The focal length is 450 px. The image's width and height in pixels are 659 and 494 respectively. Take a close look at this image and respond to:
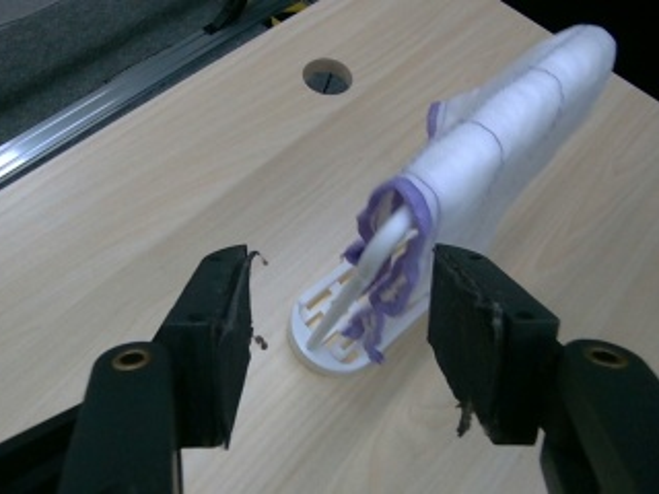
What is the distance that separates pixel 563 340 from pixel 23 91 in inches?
53.35

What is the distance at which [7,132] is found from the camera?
3.533ft

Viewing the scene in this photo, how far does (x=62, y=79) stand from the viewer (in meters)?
1.177

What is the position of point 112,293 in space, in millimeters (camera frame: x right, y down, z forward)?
(-156, 33, 313)

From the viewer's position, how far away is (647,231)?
16.15 inches

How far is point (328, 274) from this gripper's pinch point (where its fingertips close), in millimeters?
229

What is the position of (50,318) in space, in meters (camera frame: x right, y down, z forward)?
(-0.193, 0.049, 0.299)

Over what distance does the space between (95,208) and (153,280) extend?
7.9cm

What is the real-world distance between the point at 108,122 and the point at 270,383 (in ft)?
3.502

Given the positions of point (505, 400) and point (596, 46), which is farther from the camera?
point (596, 46)

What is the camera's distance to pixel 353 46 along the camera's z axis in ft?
1.514

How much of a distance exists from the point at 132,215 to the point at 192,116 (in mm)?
110

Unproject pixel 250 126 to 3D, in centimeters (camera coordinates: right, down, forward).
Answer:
(-7.1, -10.8, 39.7)

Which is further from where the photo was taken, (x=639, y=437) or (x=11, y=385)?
(x=11, y=385)

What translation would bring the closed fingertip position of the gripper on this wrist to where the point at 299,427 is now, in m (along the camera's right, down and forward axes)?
(-0.024, 0.112, 0.181)

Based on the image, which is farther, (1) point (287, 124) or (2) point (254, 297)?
(1) point (287, 124)

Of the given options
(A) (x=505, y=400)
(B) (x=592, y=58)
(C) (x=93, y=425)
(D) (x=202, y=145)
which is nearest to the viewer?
(C) (x=93, y=425)

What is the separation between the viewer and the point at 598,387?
0.202 ft

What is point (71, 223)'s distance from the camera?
1.088 feet

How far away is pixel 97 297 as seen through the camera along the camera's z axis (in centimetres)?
31.0

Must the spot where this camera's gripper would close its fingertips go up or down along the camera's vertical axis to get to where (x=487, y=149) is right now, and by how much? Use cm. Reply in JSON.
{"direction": "up", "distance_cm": 4.3}

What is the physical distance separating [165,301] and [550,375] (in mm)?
289

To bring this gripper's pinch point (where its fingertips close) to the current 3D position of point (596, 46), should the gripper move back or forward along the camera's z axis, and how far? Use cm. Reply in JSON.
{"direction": "forward", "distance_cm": 9.2}

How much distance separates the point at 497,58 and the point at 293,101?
0.761 ft

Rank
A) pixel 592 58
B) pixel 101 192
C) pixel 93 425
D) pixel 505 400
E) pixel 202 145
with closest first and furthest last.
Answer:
pixel 93 425 < pixel 505 400 < pixel 592 58 < pixel 101 192 < pixel 202 145

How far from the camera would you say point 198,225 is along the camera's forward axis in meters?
0.347

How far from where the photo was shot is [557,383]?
0.070 m
